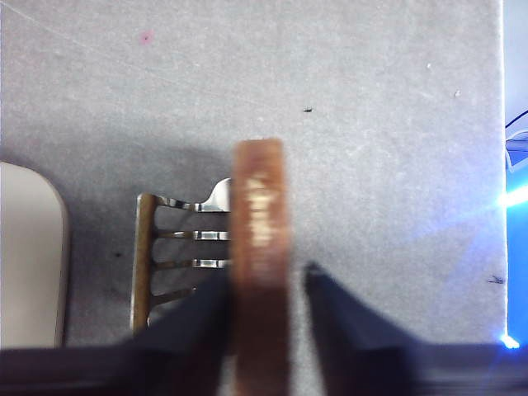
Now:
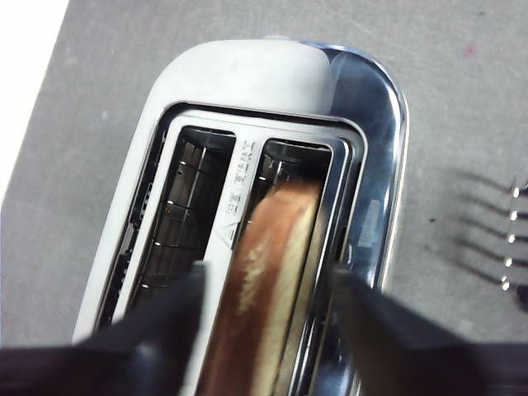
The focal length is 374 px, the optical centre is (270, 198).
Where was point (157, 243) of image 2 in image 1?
out of view
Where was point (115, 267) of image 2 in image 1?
out of view
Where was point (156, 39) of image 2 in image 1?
out of view
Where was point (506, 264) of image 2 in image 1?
hidden
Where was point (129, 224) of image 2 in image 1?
out of view
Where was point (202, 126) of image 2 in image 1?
out of view
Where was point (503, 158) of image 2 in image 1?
[188, 169]
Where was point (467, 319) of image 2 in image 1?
hidden
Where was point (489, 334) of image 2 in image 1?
hidden
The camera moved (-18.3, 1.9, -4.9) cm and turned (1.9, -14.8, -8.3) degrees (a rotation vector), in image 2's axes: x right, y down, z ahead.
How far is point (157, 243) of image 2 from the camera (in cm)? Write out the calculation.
Match in image 1: out of view, so can't triangulate
Estimated depth ≈ 22.2 cm
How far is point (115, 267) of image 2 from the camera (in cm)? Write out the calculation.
Match in image 1: out of view, so can't triangulate
Estimated depth ≈ 21.4 cm
